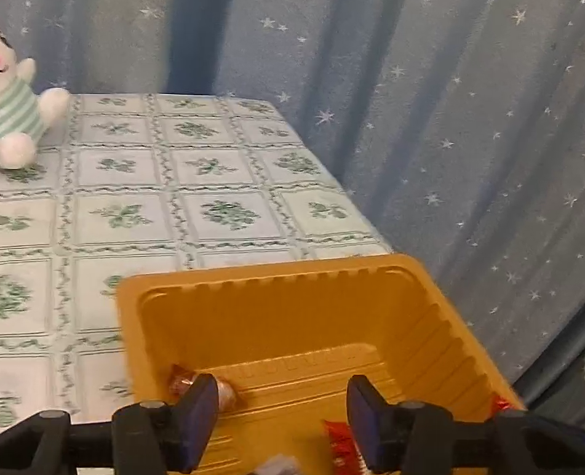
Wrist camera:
Can you tell me which is farther away, the surface at (483, 254) or the surface at (411, 137)? Reply in plain English.
The surface at (483, 254), by depth.
Please tell me the depth of the surface at (252, 19) as seen from the camera. Reply in plain English.
633mm, roughly.
The surface at (570, 348) is how far from the surface at (266, 192)? Reply in plain English.
My estimate is 1043mm.
Next, the distance between the surface at (469, 195) and the surface at (483, 254). Reply in plain English.
The distance is about 328mm.
please estimate depth for the surface at (469, 195)
Reply in plain English.
I'd estimate 806mm.
Next, the distance between the surface at (252, 19) and the surface at (411, 137). Reply in plain English.
I'd say 345mm.
The surface at (452, 292) vs the surface at (266, 192), which is nearer the lens? Reply in plain English.
That would be the surface at (266, 192).
What's the distance to the surface at (570, 348) from the camera position? Reply in plain English.
It's 1063mm away.
